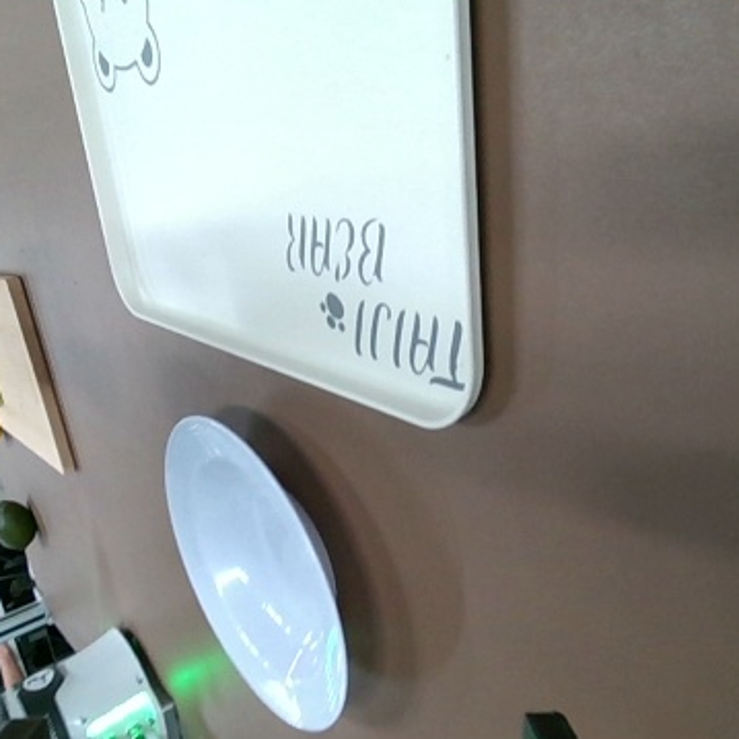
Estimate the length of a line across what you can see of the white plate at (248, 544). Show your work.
Actual size ~ 21.2 cm
Edge pixels: (193, 415), (327, 728)
Apparent size = sqrt((327 - 193)**2 + (728 - 415)**2) = 340 px
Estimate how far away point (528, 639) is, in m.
0.359
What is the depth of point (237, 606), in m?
0.593
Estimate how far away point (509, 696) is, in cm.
38.6
